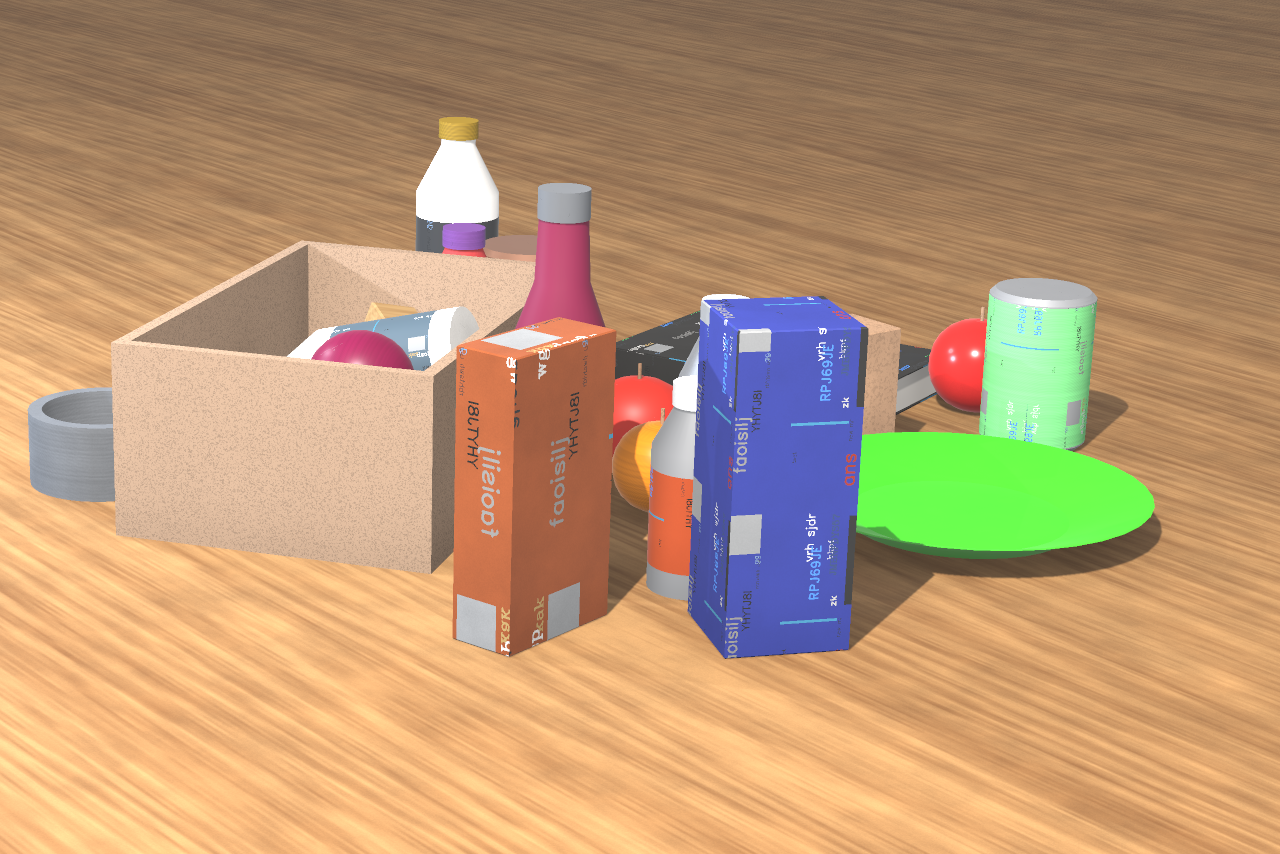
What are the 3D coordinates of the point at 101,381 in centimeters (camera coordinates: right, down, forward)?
(-39.3, -3.3, 183.5)

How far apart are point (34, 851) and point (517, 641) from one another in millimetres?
322

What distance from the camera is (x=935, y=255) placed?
2.337 m

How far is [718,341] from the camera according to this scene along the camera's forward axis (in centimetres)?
134.3

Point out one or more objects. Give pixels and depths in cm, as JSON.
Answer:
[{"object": "plate", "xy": [990, 496], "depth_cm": 163.4}]

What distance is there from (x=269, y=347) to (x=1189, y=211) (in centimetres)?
120.8

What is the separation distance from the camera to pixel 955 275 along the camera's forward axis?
226.1 centimetres

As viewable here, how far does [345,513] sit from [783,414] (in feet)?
0.965

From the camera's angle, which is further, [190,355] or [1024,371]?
[1024,371]

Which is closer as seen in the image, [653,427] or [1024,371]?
[653,427]

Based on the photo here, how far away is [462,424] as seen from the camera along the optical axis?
133.4 centimetres

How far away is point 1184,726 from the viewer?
129.2 centimetres

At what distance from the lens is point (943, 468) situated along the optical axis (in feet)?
5.493

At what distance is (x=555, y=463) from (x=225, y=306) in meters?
0.364

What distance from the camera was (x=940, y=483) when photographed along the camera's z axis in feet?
5.437

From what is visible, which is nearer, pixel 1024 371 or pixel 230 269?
pixel 1024 371

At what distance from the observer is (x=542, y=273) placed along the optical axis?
1.410m

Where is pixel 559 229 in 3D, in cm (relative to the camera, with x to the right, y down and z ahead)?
(-4.5, -11.0, 140.0)
